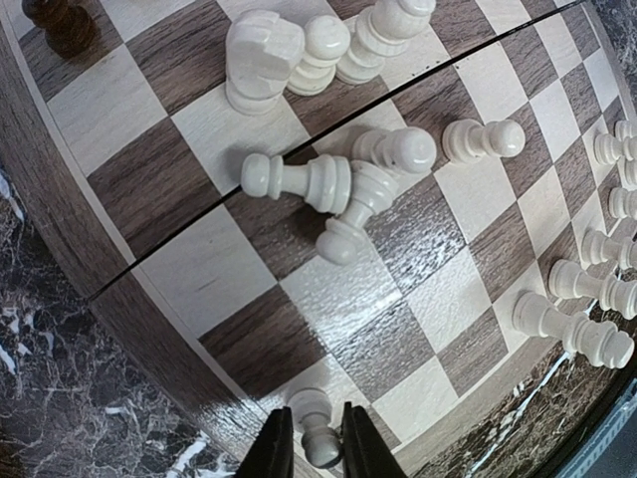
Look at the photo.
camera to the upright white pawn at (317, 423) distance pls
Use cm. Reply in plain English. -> The depth of the upright white pawn at (317, 423) is 9.5 centimetres.
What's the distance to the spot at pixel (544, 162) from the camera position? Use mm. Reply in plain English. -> In camera coordinates, the spot at pixel (544, 162) has a depth of 119 millimetres.
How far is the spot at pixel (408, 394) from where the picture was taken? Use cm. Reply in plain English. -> The distance from the camera to the spot at pixel (408, 394) is 11.9 centimetres.
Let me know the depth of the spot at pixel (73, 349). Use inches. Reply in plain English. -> The z-distance from the camera to the spot at pixel (73, 349) is 4.4 inches.
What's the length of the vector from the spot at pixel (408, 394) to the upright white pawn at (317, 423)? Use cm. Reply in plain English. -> The Euclidean distance from the spot at pixel (408, 394) to the upright white pawn at (317, 423) measures 4.3 centimetres.
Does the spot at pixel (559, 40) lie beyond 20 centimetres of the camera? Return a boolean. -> false
